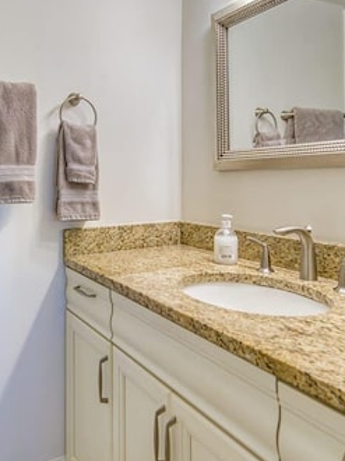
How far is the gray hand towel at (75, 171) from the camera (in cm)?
144.6
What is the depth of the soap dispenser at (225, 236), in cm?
137.0
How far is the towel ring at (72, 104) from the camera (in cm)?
150.5
